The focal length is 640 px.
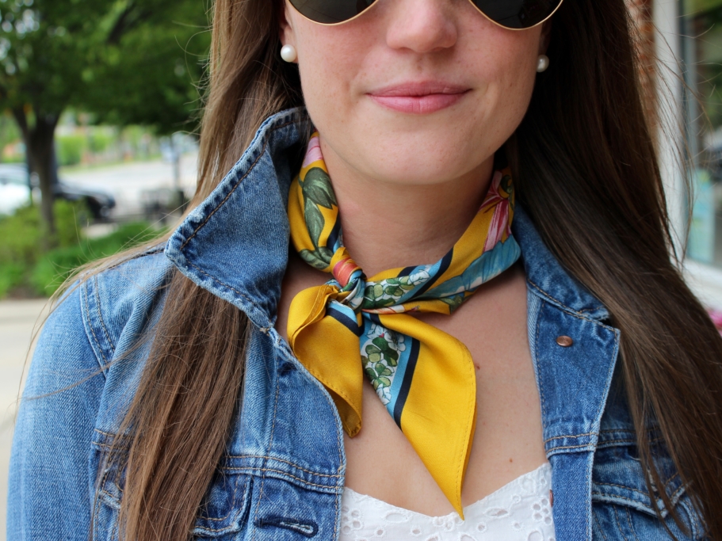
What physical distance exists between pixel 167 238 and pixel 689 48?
4.86 m

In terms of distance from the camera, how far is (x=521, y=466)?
1227 mm

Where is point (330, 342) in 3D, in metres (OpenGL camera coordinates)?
(-0.06, -0.14, -1.21)

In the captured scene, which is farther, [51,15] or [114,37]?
[114,37]

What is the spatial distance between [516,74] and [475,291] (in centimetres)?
47

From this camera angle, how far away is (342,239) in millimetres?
1332

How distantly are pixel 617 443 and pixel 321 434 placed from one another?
61 cm

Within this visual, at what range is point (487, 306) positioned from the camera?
143cm

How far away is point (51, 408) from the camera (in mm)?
1140

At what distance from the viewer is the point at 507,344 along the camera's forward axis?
1390 millimetres

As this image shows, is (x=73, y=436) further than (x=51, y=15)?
No

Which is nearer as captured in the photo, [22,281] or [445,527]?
[445,527]

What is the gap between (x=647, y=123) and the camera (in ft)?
5.02

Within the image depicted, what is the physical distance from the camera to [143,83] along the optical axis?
8.25 meters

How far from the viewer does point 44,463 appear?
1136mm

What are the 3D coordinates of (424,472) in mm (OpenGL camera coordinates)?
(119, -378, -1190)

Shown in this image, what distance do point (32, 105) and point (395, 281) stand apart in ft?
26.3

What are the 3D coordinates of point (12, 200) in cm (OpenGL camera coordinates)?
(-798, 161, -1445)

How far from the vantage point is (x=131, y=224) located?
33.5ft

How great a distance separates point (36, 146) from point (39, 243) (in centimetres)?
139

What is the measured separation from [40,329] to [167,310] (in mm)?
260

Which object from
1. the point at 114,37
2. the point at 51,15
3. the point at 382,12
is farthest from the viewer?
the point at 114,37

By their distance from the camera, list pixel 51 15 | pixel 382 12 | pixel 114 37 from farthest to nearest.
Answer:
pixel 114 37, pixel 51 15, pixel 382 12
